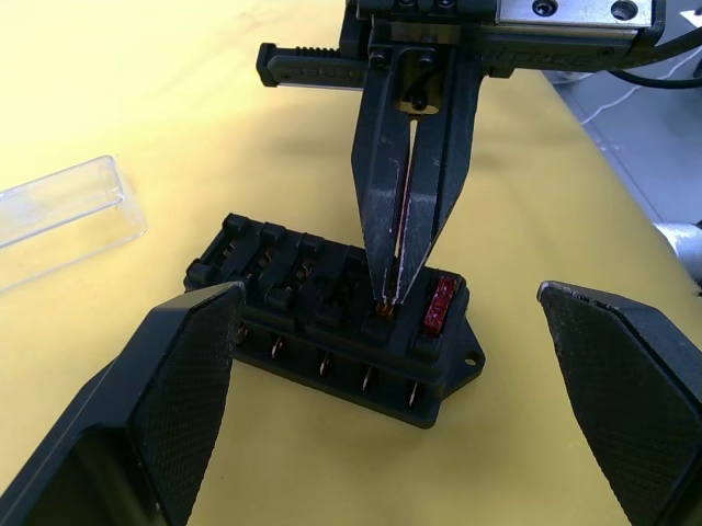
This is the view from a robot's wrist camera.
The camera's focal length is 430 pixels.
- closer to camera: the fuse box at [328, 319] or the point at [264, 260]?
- The fuse box at [328, 319]
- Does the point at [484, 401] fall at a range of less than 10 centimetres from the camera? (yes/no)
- No
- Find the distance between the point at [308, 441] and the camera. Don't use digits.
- Thirteen centimetres
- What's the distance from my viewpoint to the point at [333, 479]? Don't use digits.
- Twelve centimetres
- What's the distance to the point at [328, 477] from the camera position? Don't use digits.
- Thirteen centimetres
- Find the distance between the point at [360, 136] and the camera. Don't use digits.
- Twelve centimetres
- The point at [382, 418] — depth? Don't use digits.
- Fourteen centimetres
